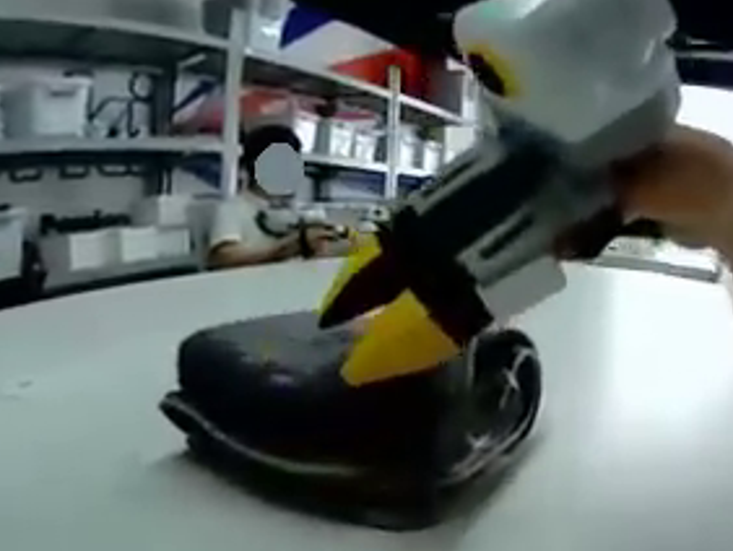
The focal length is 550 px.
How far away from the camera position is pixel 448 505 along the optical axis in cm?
25.6

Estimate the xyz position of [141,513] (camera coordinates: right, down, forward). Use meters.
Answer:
(-0.117, 0.113, 0.242)

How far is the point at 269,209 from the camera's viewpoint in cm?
201.4

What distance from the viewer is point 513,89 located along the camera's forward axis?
198 mm

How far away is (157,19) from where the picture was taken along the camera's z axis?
293.8 cm

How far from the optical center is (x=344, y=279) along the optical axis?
0.272 m

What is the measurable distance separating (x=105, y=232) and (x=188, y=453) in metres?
2.237

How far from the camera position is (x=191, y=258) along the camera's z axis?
248.8 cm

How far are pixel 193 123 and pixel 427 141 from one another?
231.3cm

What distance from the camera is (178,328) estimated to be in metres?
0.673

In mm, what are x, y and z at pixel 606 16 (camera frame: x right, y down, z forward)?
(82, -99, 170)

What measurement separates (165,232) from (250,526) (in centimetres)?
247.0

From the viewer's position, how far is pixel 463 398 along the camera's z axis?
0.877 ft

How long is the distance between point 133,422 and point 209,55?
112.49 inches

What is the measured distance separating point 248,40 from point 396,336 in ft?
9.720

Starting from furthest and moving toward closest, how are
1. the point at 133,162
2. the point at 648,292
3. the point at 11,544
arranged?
the point at 133,162
the point at 648,292
the point at 11,544

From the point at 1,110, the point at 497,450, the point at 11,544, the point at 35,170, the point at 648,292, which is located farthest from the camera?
the point at 35,170

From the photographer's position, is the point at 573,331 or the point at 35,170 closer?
the point at 573,331

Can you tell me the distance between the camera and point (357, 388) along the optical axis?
0.254 m

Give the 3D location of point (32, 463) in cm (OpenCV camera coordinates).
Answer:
(-21.9, 10.6, 29.0)

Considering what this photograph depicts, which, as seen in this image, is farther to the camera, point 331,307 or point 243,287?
point 243,287

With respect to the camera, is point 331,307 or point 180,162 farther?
point 180,162

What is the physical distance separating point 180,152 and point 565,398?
8.662ft
